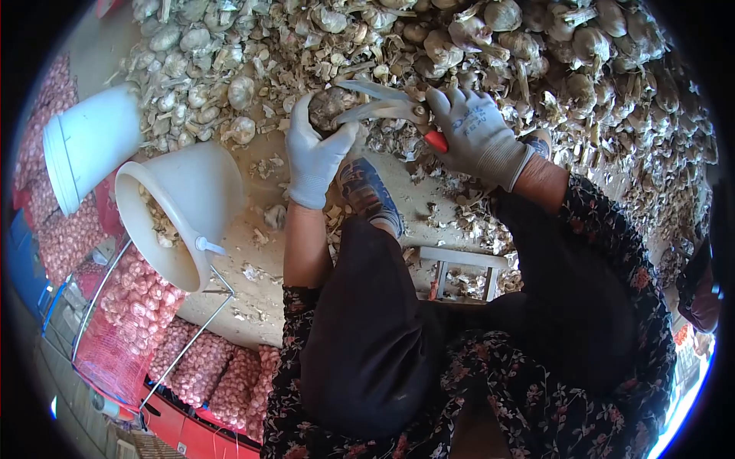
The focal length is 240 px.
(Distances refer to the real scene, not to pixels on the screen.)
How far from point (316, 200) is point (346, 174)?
0.189m

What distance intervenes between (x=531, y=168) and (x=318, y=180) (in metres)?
0.247

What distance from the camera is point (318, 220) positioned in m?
0.306

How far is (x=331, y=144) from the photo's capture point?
0.831 ft

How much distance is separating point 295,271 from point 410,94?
34.0 centimetres

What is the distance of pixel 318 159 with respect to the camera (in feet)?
0.838

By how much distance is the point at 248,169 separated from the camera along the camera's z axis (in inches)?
19.96

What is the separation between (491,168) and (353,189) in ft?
0.967

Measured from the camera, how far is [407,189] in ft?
1.639

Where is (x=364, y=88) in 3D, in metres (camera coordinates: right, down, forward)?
(-0.004, -0.176, 0.237)

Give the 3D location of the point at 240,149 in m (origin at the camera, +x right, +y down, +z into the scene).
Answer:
(-0.303, -0.208, 0.471)

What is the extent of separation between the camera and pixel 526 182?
0.691ft

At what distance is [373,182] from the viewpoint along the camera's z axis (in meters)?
0.454

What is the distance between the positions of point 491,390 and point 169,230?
58.6 cm

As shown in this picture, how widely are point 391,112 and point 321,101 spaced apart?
0.083 m

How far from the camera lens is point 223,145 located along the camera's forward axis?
471 millimetres

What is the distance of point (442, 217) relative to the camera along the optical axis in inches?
20.78

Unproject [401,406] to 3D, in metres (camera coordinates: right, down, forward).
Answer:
(0.025, 0.128, 0.143)
